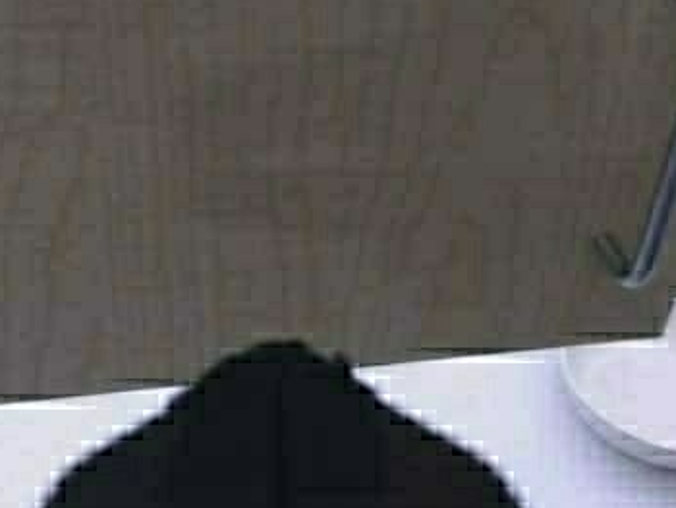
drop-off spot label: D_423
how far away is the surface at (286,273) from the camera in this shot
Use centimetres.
From the viewpoint of this photo, the surface at (286,273) is 39.2 centimetres away.
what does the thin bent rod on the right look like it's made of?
it looks like it's made of shiny metal.
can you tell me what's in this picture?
a blurry close-up of a brownish surface above a white one, with a dark shape at the bottom, a bent shiny rod on the right and part of a round white object in the lower right corner.
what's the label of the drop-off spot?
it's D_423
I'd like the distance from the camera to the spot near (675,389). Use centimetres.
Measured from the camera, the spot near (675,389) is 89.3 centimetres away.
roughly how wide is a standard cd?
a standard cd is about 12 centimeters across.
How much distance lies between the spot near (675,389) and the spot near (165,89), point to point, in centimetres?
The straight-line distance between the spot near (675,389) and the spot near (165,89) is 64.0 centimetres.
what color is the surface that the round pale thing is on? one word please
white
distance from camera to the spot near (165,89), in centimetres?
The z-distance from the camera to the spot near (165,89) is 33.5 centimetres.
